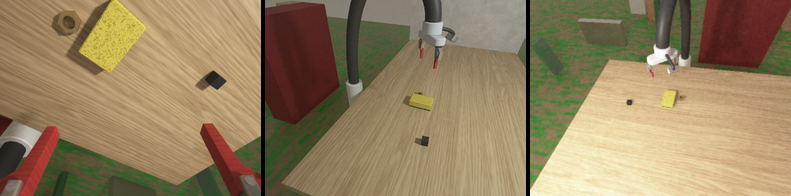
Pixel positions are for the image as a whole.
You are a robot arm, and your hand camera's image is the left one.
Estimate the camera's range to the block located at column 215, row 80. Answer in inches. 13.3 inches
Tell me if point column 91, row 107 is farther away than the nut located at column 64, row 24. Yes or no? yes
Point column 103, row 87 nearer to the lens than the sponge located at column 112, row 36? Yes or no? no
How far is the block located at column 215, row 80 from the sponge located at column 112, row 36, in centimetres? 23.1 centimetres
